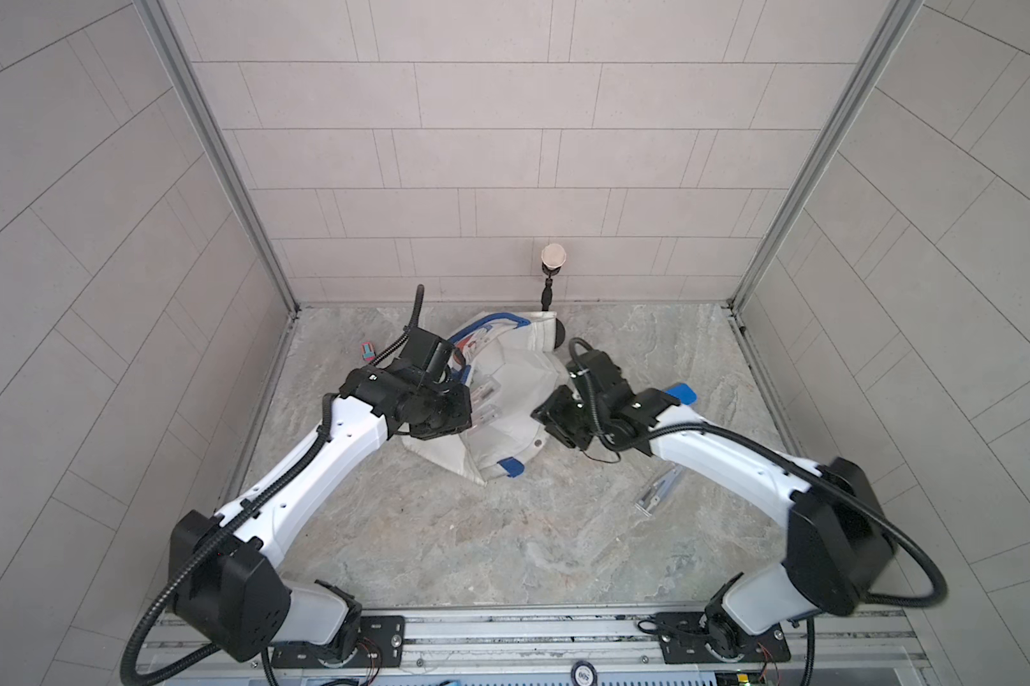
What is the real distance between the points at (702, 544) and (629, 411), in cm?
41.0
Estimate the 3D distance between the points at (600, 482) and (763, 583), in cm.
36.7
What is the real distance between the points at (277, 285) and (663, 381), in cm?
96.6
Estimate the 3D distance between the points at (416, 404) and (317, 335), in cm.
67.1
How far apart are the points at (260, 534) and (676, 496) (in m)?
0.748
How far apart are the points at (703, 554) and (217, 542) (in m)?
0.771
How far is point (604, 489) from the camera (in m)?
0.912
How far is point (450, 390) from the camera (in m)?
0.715
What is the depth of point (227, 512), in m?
0.423
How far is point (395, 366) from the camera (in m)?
0.610
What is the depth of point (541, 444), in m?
0.890
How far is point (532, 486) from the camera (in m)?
0.913
